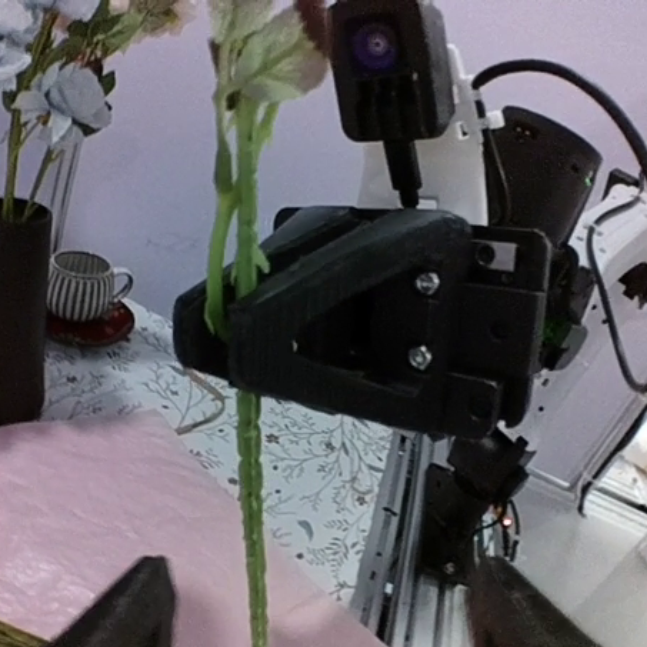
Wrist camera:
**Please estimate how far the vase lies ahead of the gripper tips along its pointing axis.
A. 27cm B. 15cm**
A. 27cm

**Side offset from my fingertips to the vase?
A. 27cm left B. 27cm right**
A. 27cm left

